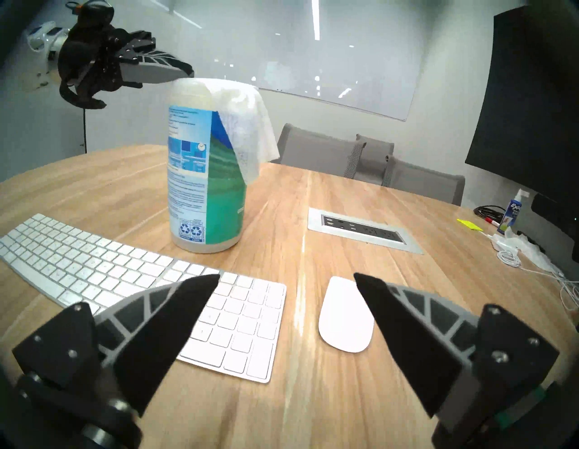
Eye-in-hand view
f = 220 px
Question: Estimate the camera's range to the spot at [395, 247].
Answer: That's 429 mm.

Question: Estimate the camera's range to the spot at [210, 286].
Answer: That's 104 mm.

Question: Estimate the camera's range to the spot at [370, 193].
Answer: That's 815 mm.

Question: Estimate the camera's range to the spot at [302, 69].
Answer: That's 2279 mm.

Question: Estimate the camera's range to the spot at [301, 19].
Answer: That's 2069 mm.

